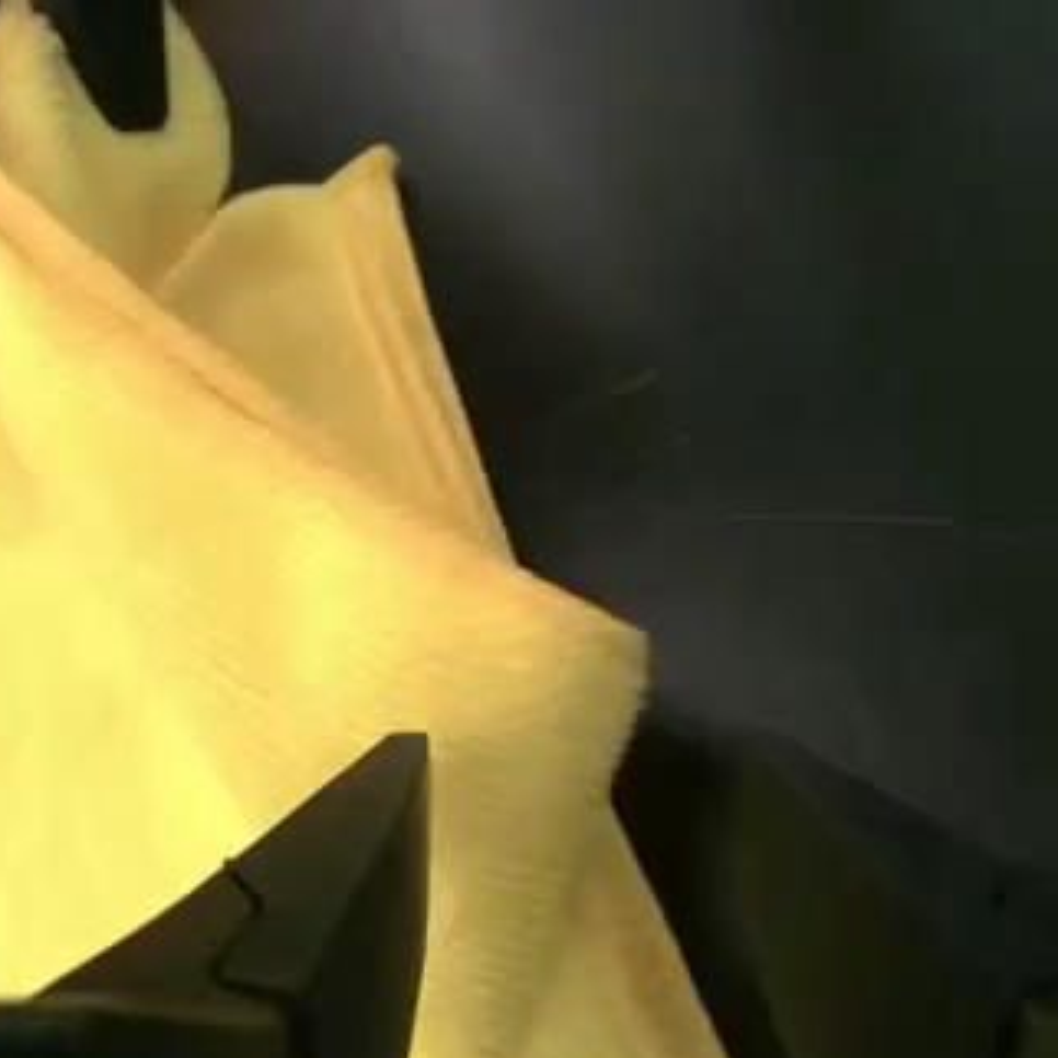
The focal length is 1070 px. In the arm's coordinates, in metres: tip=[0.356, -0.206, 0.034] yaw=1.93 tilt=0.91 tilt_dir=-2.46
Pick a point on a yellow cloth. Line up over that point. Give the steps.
Yellow cloth: pixel (162, 579)
Going straight down, the gripper lands at: (689, 887)
Error right in the image ≈ -0.061 m
Error up in the image ≈ 0.039 m
Image right, in the arm's axes = (cos(yaw), sin(yaw)) = (cos(1.93), sin(1.93)) = (-0.352, 0.936)
Image up, in the arm's axes = (-sin(yaw), cos(yaw)) = (-0.936, -0.352)
Move = error right · image right + error up · image up = -0.061 · (-0.352, 0.936) + 0.039 · (-0.936, -0.352) = (-0.015, -0.071) m
Target = tip + move = (0.356, -0.206) + (-0.015, -0.071) = (0.341, -0.277) m
Length of the move = √((-0.015)² + (-0.071)²) = 0.073 m
Already lined up (within 0.02 m)? 0.073 ≥ 0.02, so no
